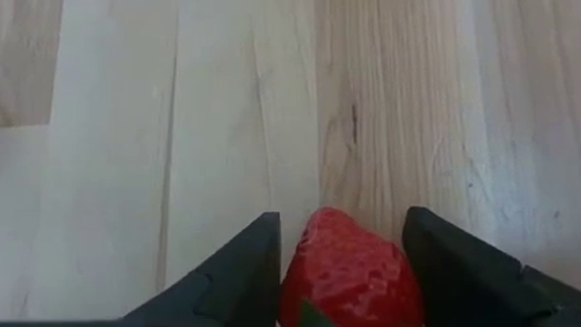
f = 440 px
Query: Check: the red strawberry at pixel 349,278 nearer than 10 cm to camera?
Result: yes
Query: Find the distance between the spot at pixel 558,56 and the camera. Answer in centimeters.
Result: Looks like 11 cm.
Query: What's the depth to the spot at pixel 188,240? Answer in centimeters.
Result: Its depth is about 13 cm.
